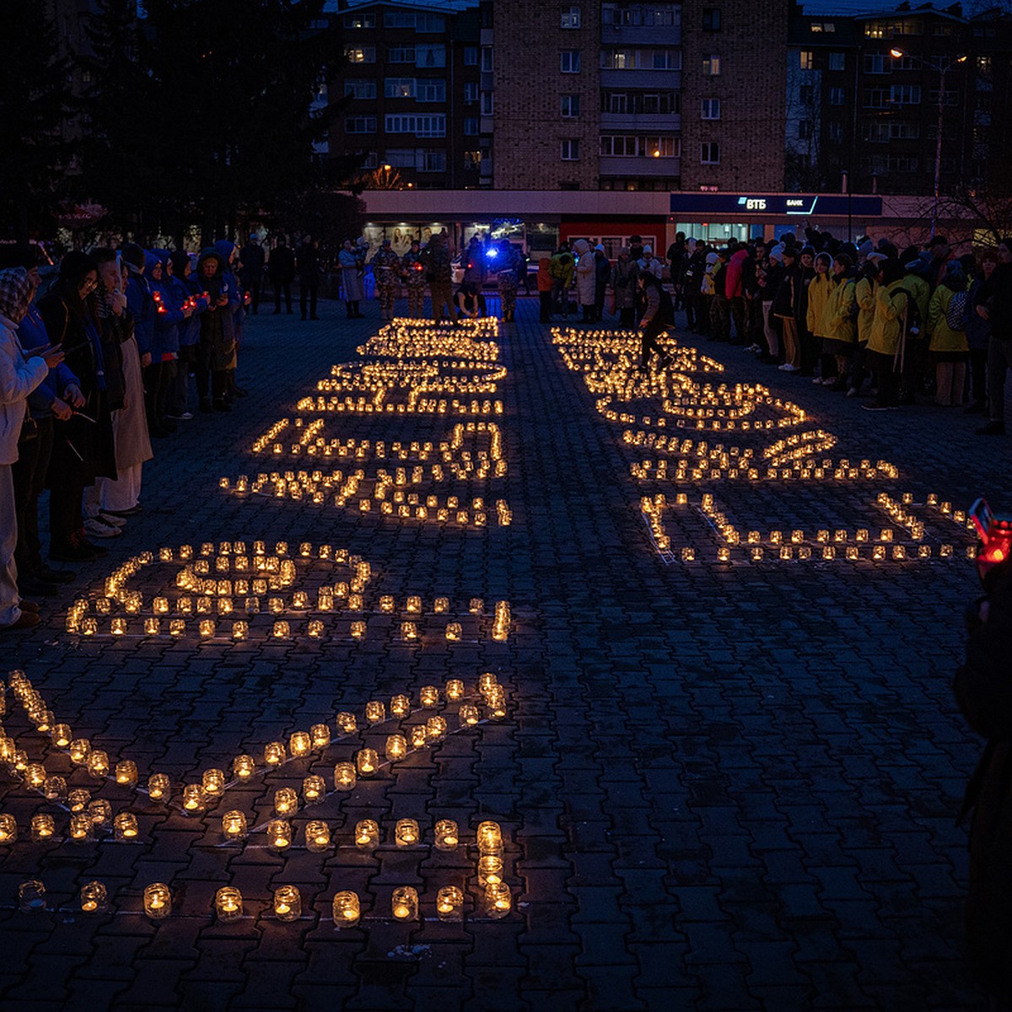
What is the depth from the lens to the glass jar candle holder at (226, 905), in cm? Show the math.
Edge pixels: (227, 885), (227, 921)
Real size across the line of sight ≈ 11.9 cm
Size in the image = 921 - 885 = 36 px
Focal length ≈ 1430 px
Depth = focal length × real size / size in the image = 1430 × 11.9 / 36 = 472.7 cm
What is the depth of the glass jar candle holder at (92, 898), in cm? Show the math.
Edge pixels: (94, 880), (94, 913)
Real size across the line of sight ≈ 11.2 cm
Size in the image = 913 - 880 = 33 px
Depth = focal length × real size / size in the image = 1430 × 11.2 / 33 = 485.3 cm
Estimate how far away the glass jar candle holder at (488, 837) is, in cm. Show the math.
Edge pixels: (490, 820), (490, 854)
Real size across the line of sight ≈ 12.9 cm
Size in the image = 854 - 820 = 34 px
Depth = focal length × real size / size in the image = 1430 × 12.9 / 34 = 542.6 cm
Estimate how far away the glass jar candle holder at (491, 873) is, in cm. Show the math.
Edge pixels: (484, 854), (484, 888)
Real size across the line of sight ≈ 12.1 cm
Size in the image = 888 - 854 = 34 px
Depth = focal length × real size / size in the image = 1430 × 12.1 / 34 = 508.9 cm
